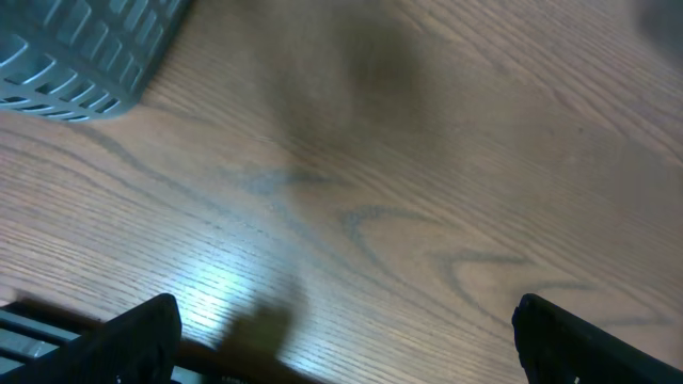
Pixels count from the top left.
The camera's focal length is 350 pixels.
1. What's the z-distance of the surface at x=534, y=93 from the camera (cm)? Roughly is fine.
38 cm
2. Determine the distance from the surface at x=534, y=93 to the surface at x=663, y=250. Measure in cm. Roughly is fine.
24 cm
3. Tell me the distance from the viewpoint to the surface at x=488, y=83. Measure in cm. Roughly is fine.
38 cm
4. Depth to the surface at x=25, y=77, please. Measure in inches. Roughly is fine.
7 in
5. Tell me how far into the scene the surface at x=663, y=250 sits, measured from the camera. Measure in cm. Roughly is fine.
40 cm
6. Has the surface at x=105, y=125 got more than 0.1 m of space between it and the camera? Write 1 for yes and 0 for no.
1
